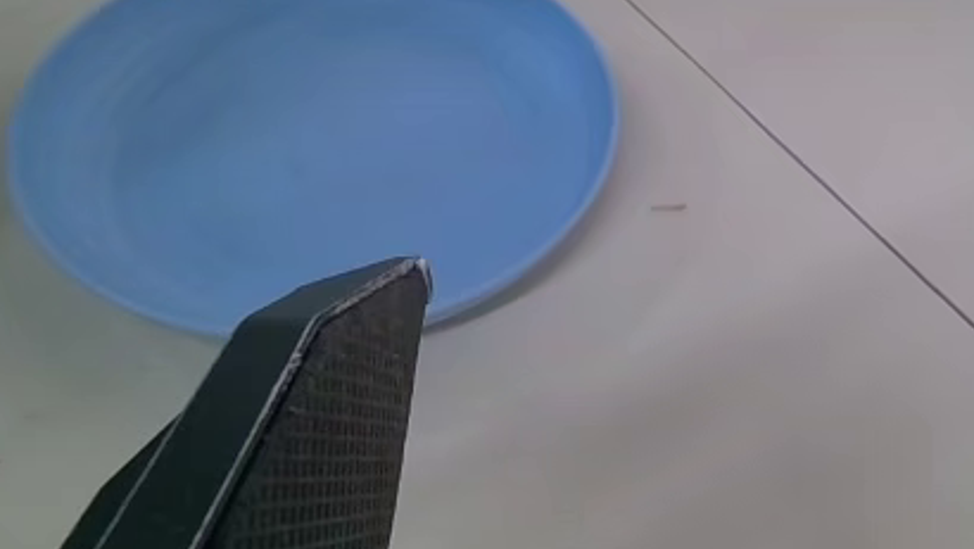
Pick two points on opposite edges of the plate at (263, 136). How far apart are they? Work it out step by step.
Physical size ≈ 19.6 cm
Endpoints: (10, 153), (615, 113)
Size in pixels = √((615 − 10)² + (153 − 113)²) = 606 px
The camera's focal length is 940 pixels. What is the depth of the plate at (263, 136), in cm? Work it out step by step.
Distance = focal length × physical size / size in pixels = 940 × 19.6 / 606 = 30.4 cm
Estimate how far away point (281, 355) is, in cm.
7.2
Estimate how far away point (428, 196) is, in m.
0.317
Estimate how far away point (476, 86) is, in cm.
35.8
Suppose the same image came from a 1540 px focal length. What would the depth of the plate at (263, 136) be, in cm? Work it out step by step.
Distance = focal length × physical size / size in pixels = 1540 × 19.6 / 606 = 49.8 cm
